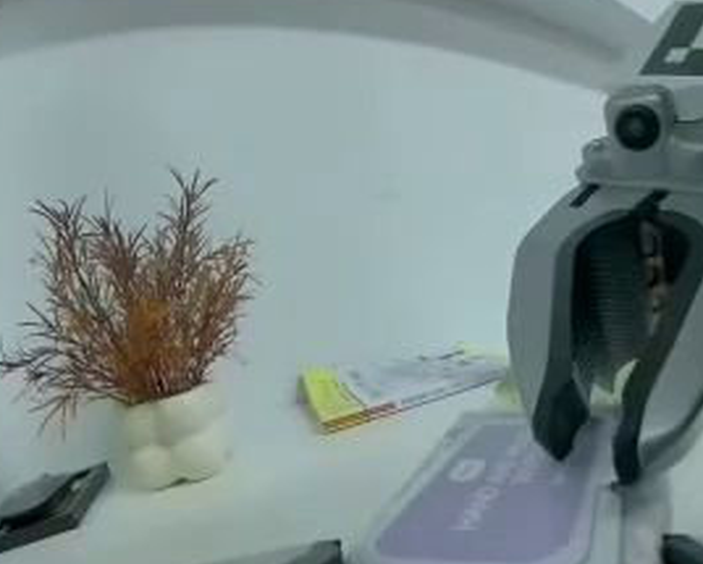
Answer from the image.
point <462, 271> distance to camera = 686 mm
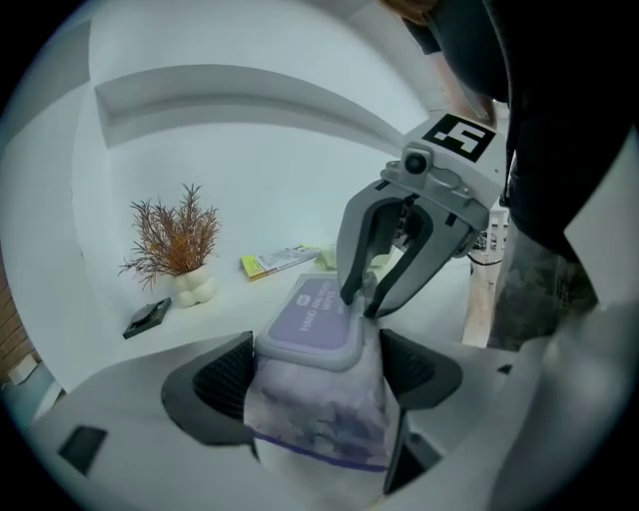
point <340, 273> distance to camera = 101 mm
